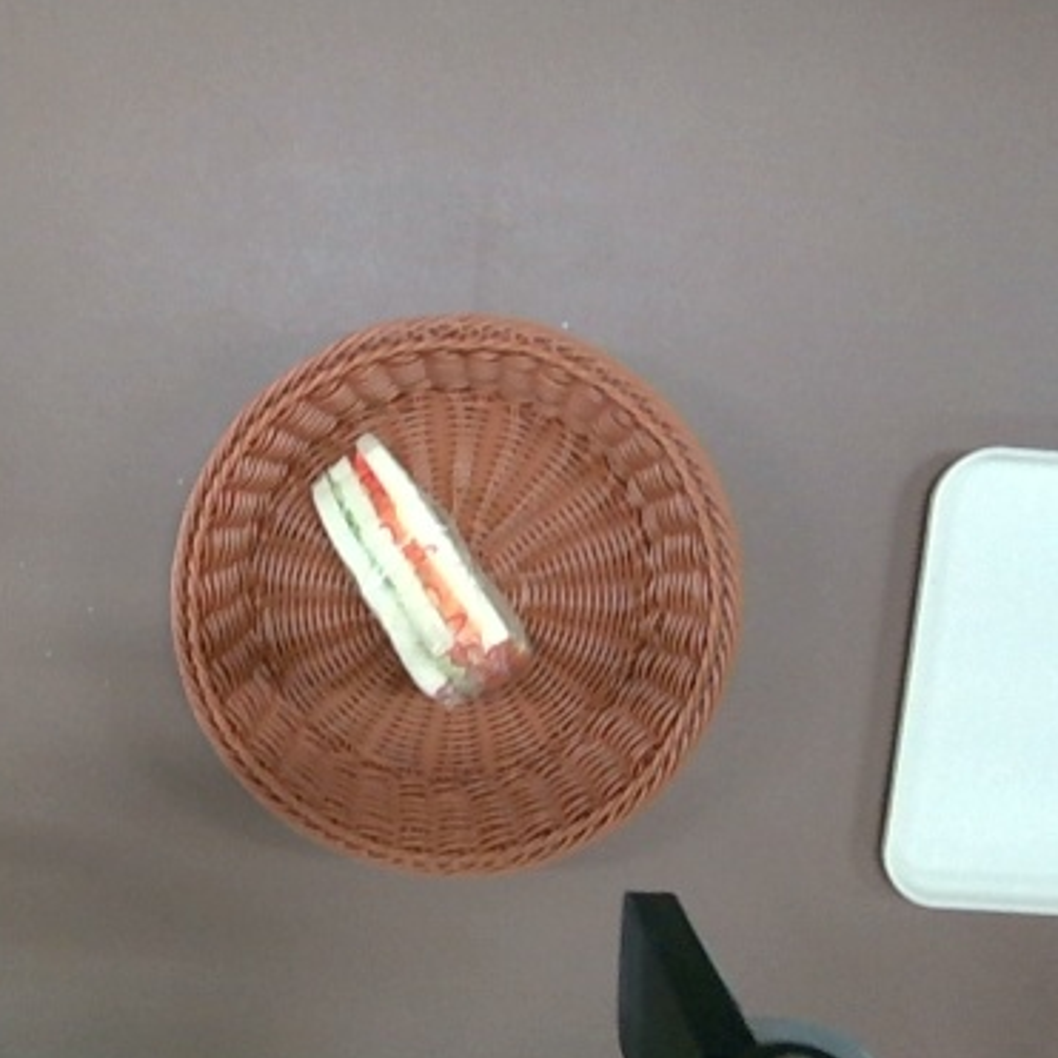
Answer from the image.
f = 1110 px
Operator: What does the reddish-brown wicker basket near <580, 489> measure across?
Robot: I'd estimate 29.0 centimetres.
